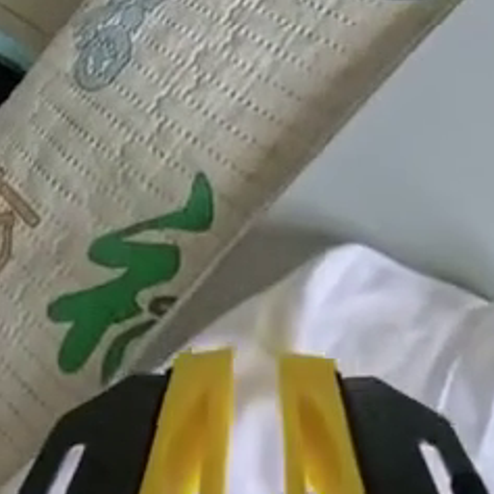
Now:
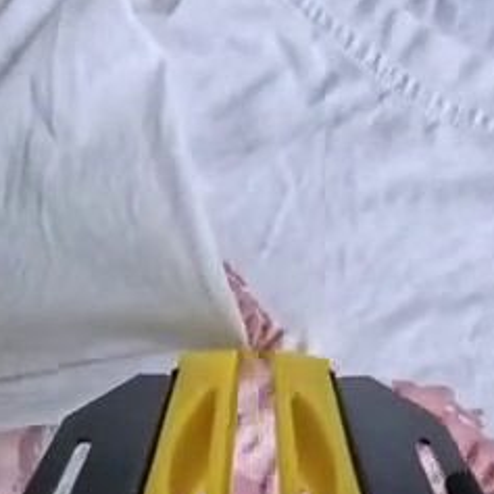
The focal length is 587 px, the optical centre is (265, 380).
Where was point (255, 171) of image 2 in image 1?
out of view
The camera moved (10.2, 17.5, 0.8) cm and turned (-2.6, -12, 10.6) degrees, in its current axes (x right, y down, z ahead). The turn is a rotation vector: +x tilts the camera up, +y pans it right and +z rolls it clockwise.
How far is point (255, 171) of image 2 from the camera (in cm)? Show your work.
Same point in image 1: out of view, so can't triangulate
Depth ~ 19.4 cm
